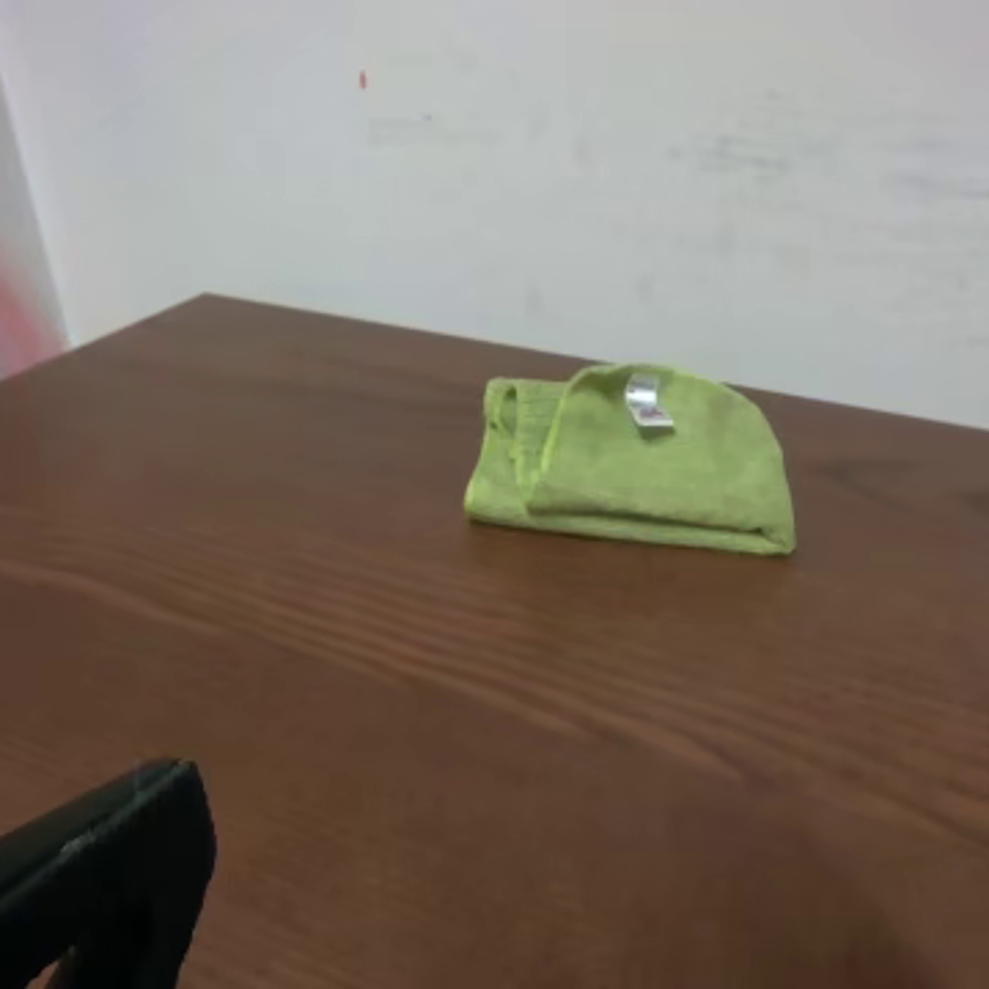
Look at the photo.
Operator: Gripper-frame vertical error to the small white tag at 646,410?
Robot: It's 10.3 centimeters down.
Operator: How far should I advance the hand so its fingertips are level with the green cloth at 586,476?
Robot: Approx. 34.1 centimeters.
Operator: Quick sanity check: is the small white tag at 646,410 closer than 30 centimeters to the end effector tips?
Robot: no
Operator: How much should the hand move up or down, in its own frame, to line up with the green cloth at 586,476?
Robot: Shift 12.0 centimeters down.
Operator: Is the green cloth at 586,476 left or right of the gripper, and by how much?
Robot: It comes to 1.5 centimeters to the left.
